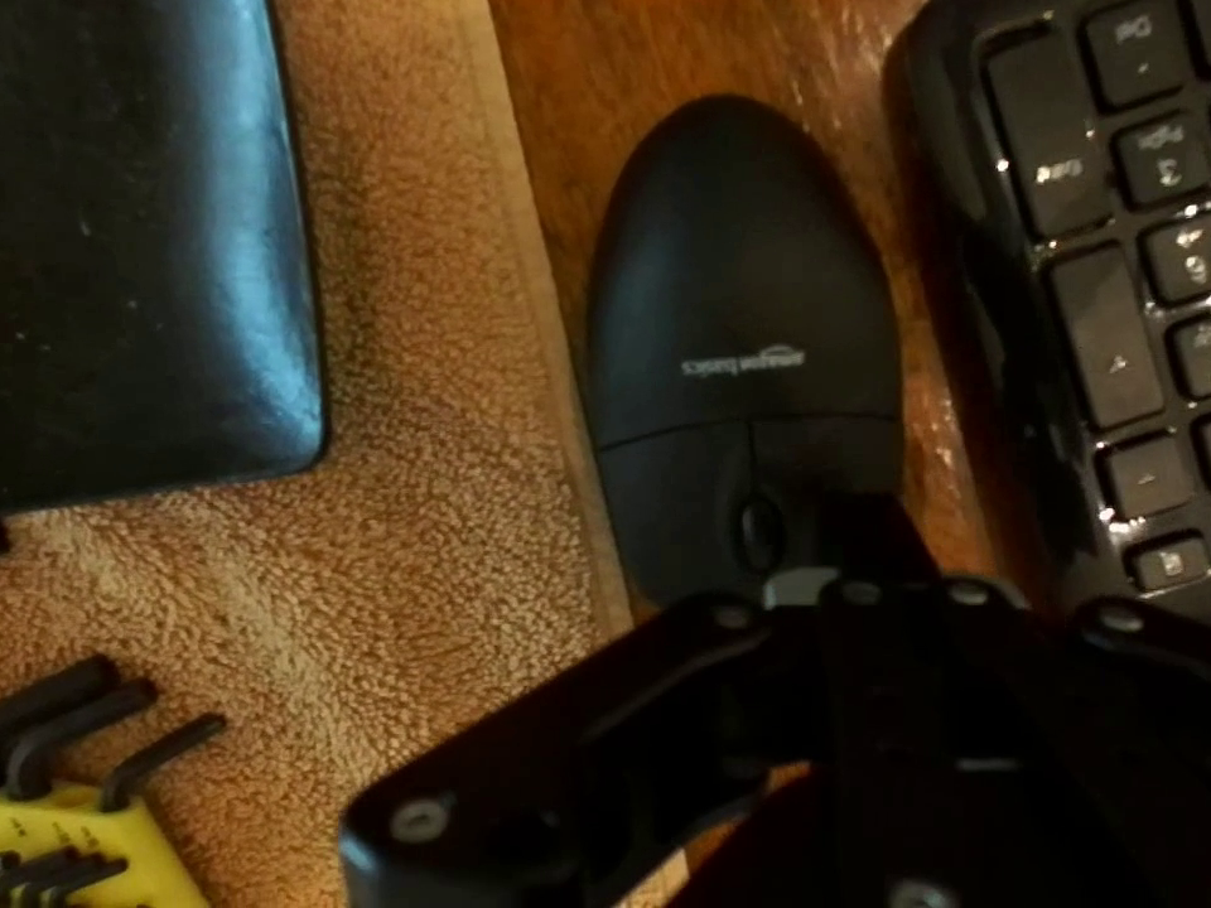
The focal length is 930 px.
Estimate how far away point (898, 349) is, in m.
0.177
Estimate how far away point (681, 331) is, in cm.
16.9
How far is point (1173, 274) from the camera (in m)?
0.172
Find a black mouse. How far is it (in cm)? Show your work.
Location: (744, 315)
Edge pixels: (693, 102), (776, 571)
Size in the image = sqrt((776 - 693)^2 + (571 - 102)^2) = 476 px
Real size: about 9.3 cm
Depth = focal length * real size / size in the image = 930 * 9.3 / 476 = 18.2 cm
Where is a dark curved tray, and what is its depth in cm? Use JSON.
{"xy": [88, 252], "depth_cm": 18.0}
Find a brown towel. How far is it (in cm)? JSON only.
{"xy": [416, 442], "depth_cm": 19.8}
